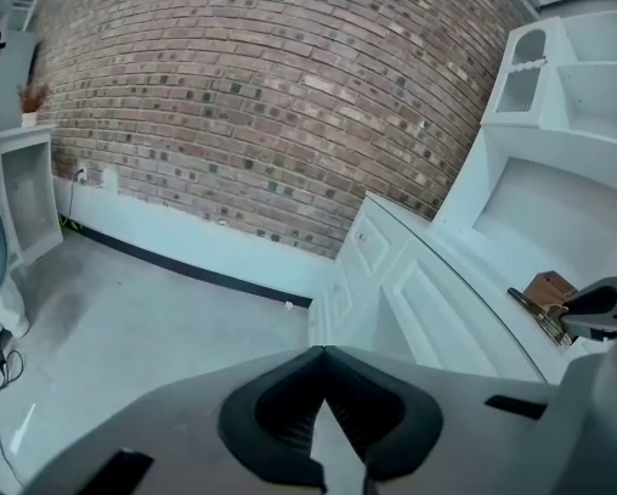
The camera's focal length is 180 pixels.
- Assess if the point at [187, 348] is at a larger distance from the camera than the point at [467, 280]. Yes or no?
= Yes
- Next: the point at [475, 309] or the point at [165, 331], which is closer to the camera?
= point at [475, 309]
- Can you tell me which is farther away, the point at [339, 342] or the point at [310, 229]?
= point at [310, 229]
- How far does the camera sit from the point at [241, 273], in inches? Just the number.
= 38.0
